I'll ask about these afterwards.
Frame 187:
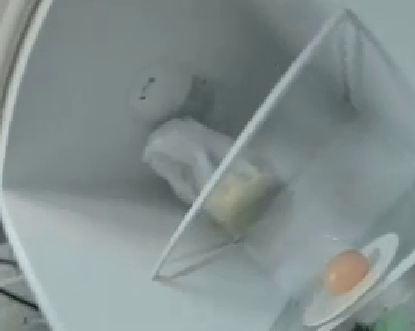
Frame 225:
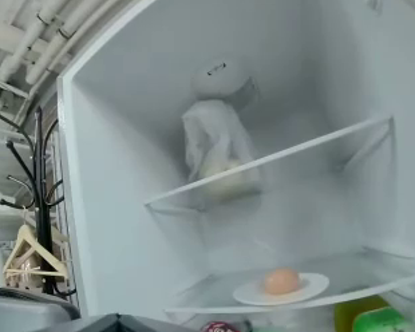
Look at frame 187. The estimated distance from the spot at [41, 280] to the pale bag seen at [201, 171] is 279 mm.
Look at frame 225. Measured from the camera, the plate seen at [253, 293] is 297 mm away.
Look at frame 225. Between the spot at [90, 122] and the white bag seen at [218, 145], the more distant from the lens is the white bag seen at [218, 145].
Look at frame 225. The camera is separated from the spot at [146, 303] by 259 mm.
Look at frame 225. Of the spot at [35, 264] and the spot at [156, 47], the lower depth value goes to the spot at [156, 47].
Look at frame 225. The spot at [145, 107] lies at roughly 430 mm from the camera.
